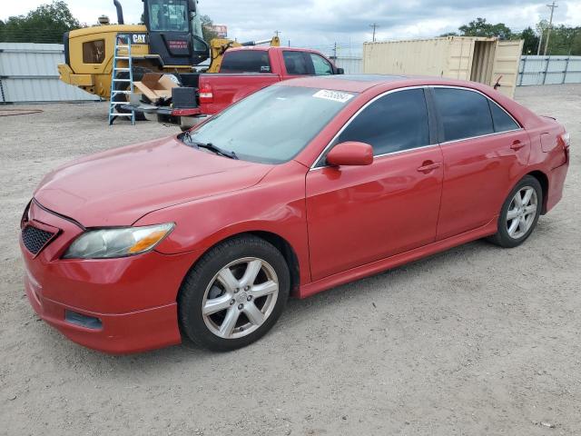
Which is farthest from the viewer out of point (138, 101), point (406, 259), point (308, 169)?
point (138, 101)

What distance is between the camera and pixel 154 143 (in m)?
3.79

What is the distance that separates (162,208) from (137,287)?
1.40 ft

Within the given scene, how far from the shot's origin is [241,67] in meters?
10.9

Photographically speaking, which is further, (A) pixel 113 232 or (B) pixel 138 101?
(B) pixel 138 101

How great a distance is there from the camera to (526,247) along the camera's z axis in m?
4.51

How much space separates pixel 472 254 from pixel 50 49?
20.1m

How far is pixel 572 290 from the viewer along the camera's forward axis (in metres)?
3.68

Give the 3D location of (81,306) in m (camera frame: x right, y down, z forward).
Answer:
(-1.09, 0.46, 2.48)

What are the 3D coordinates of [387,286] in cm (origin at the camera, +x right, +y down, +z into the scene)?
(75, 53, 373)

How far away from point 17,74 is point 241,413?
20569 mm

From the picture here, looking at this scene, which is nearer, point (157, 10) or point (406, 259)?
point (406, 259)

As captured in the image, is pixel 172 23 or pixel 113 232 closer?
pixel 113 232

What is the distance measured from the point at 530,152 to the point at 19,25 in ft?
171

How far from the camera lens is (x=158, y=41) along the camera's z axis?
13641 mm

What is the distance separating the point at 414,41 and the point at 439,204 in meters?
15.9

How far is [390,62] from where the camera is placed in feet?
63.1

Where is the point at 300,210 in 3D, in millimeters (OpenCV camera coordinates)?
(58, -47, 2922)

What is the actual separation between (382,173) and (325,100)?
68 cm

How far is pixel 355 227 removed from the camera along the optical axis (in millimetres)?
3203

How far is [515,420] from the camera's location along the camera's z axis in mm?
2381

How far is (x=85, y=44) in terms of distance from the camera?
46.0 ft

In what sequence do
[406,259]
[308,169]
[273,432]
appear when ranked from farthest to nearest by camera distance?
[406,259] > [308,169] > [273,432]
